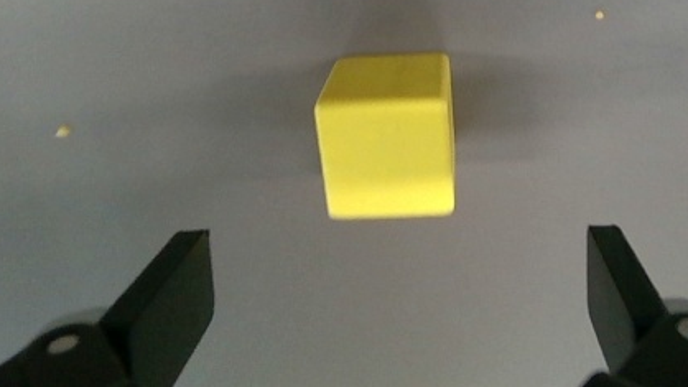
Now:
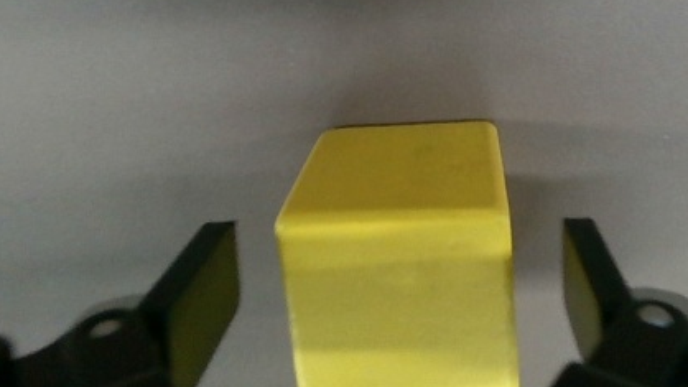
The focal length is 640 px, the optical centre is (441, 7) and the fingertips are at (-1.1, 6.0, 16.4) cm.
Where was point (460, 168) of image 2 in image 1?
[422, 79]
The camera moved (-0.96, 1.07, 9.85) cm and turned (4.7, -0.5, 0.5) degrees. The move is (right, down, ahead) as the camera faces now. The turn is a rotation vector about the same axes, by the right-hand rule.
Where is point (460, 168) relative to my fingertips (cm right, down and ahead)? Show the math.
Same point in image 1: (422, 79)
Lens distortion: small
Corrected for the turn = (422, 79) rotated by (-4.7, 0.5, -0.5) degrees = (428, 133)
Shift in y = 133 - 168 = -35 px
Pixels from centre = 133 - 7 = 126 px
Depth = (focal length · move down - pixels from centre · move ahead) / shift = (640 · 1.07 - 126 · 9.85) / (-35) = (684.8 - 1241.1) / (-35) = -556.3 / (-35) = 15.9 cm
Right of the camera = (x - centre x) · depth / focal length = (460 - 441) · 15.9 / 640 = 0.5 cm
Down from the camera = (y - centre y) · depth / focal length = (168 - 7) · 15.9 / 640 = 4.0 cm
From the fingertips = (right, down, depth) - fingertips = (0.5, 4.0, 15.9) - (-1.1, 6.0, 16.4) = (1.6, -2.0, -0.5) cm
Between the fingers? no
